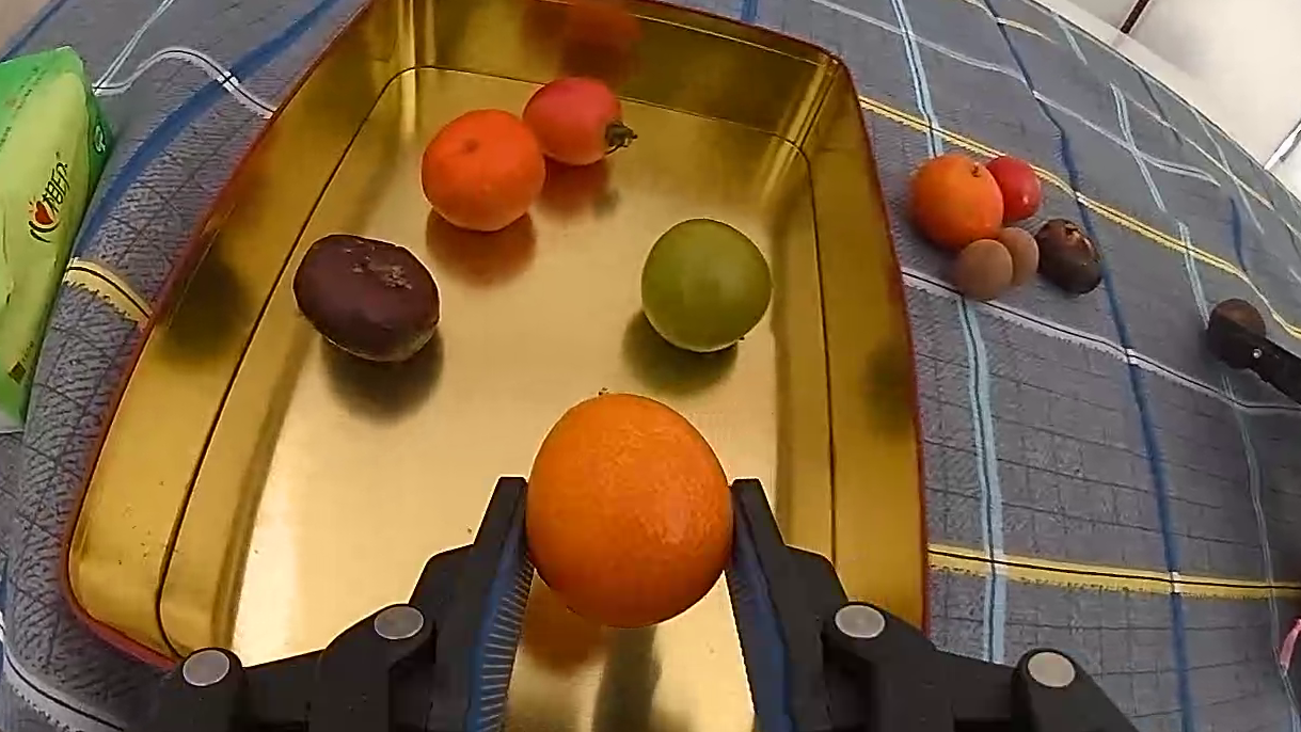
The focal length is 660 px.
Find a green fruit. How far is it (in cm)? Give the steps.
Location: (707, 283)
Endpoints: (655, 334), (750, 239)
Span in pixels = √((750 − 655)² + (334 − 239)²) = 134 px
Real span ≈ 3.8 cm
Distance = focal length × real span ÷ span in pixels = 660 × 3.8 ÷ 134 = 18.7 cm
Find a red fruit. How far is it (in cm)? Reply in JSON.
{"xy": [576, 121], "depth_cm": 21.4}
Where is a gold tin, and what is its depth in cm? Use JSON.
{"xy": [891, 352], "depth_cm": 16.1}
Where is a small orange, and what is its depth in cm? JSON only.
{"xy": [481, 170], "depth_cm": 18.9}
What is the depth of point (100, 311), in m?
0.141
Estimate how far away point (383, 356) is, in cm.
16.1
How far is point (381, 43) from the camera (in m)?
0.212
